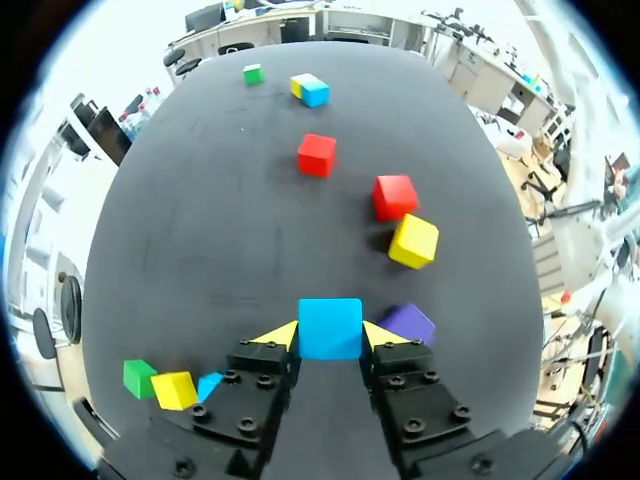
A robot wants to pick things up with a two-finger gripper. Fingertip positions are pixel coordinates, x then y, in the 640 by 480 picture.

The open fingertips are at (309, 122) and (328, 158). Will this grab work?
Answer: No

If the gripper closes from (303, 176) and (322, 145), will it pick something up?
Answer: Yes

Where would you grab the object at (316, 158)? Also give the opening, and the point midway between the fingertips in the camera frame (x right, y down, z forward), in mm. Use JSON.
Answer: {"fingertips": [[293, 156], [342, 166]], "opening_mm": 53, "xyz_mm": [-13, -87, 208]}

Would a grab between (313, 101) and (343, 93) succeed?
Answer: No

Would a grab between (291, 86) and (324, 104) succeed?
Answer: Yes

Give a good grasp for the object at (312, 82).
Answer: [[284, 91], [333, 95]]

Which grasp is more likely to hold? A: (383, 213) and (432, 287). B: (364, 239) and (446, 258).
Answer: B

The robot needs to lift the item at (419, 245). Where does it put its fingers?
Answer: [[381, 234], [434, 256]]

